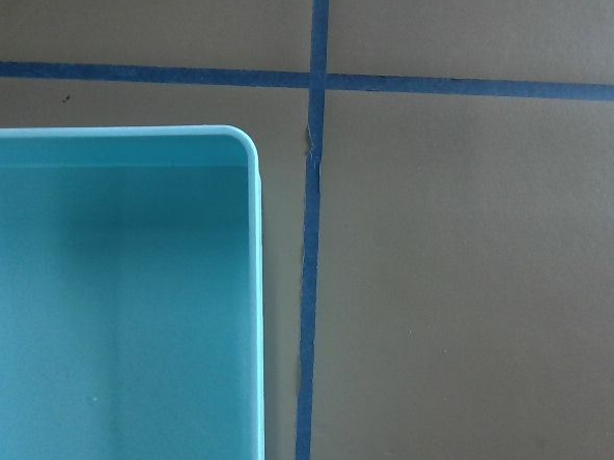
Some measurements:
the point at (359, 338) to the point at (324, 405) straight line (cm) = 5.2
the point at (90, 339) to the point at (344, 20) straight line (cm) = 26.6
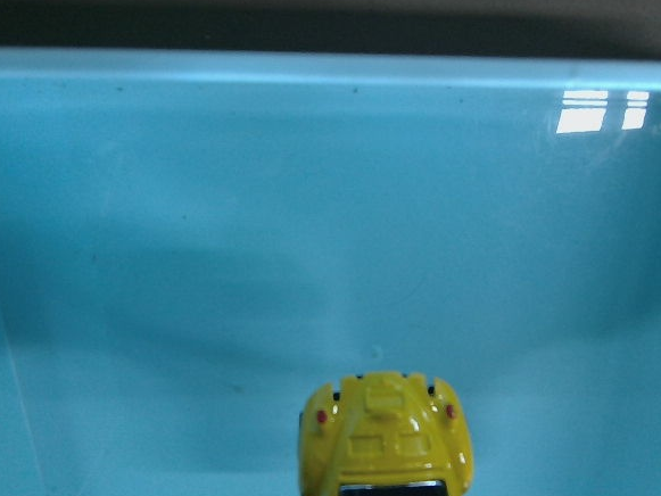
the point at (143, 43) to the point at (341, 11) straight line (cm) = 6.8
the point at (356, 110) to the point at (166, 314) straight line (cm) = 11.1
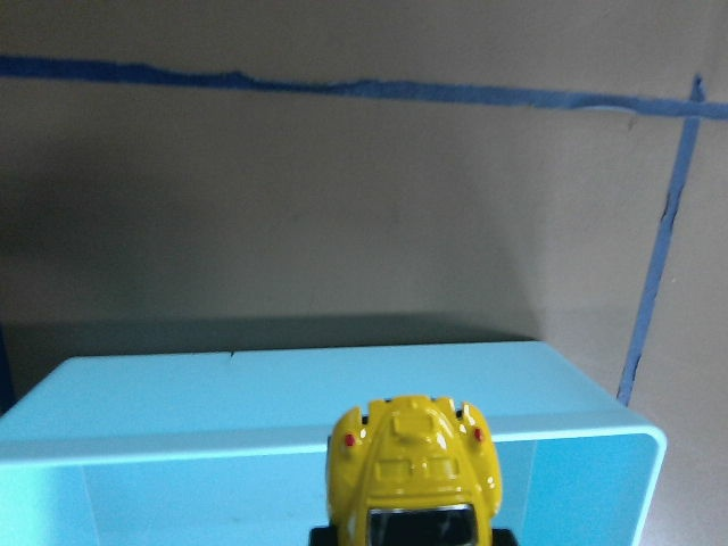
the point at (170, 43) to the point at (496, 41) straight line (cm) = 16.3
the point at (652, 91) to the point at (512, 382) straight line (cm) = 17.9
